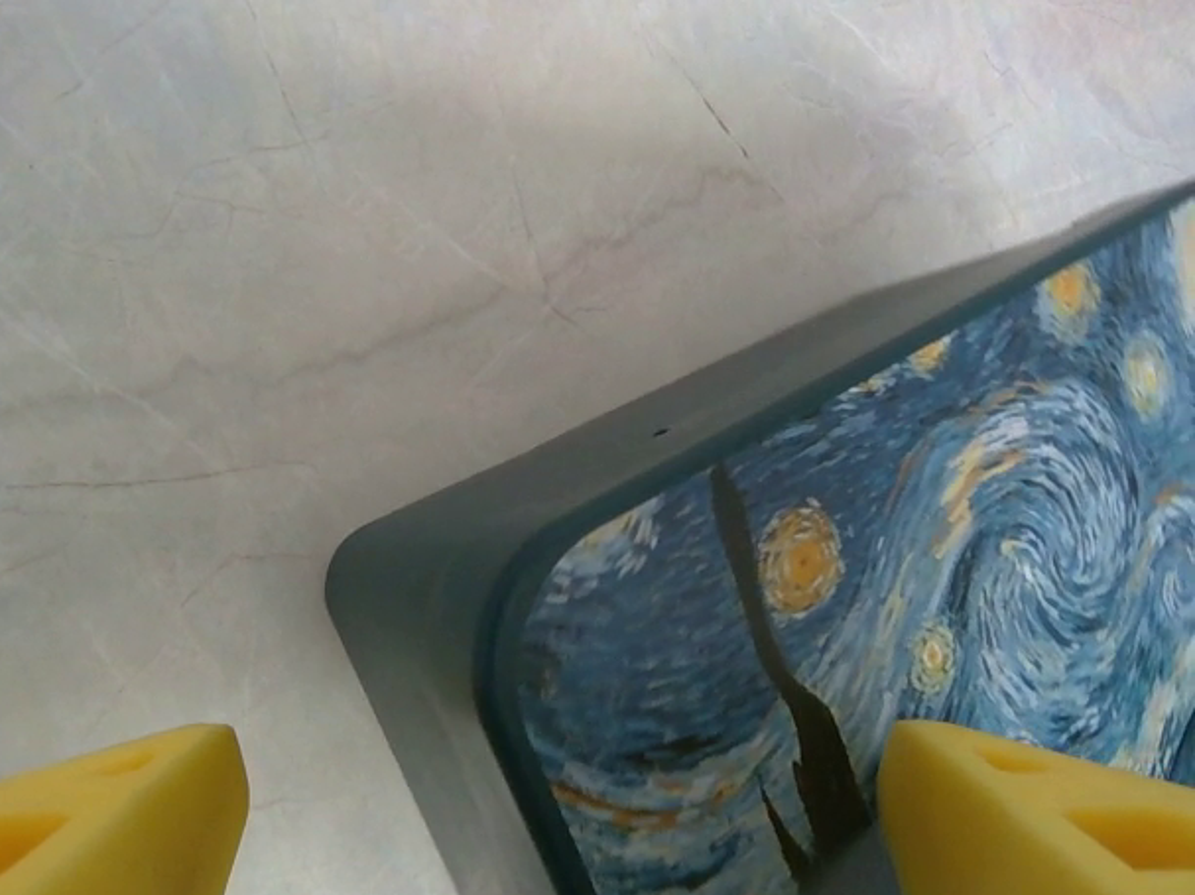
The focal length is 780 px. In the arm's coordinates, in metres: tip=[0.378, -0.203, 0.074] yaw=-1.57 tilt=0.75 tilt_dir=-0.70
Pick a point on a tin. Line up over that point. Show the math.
Tin: at (920, 553)
Where the gripper would land: (560, 766)
Gap right in the image ≈ 0.040 m
Gap up in the image ≈ 0.025 m
Image right, in the arm's axes = (cos(yaw), sin(yaw)) = (cos(-1.57), sin(-1.57)) = (0.001, -1.000)
Image up, in the arm's axes = (-sin(yaw), cos(yaw)) = (1.000, 0.001)
Move = gap right · image right + gap up · image up = 0.040 · (0.001, -1.000) + 0.025 · (1.000, 0.001) = (0.025, -0.040) m
Target = tip + move = (0.378, -0.203) + (0.025, -0.040) = (0.403, -0.243) m
Distance to move = √(0.025² + (-0.040)²) = 0.047 m
Lined up to begin with (within 0.02 m)? 0.047 ≥ 0.02, so no
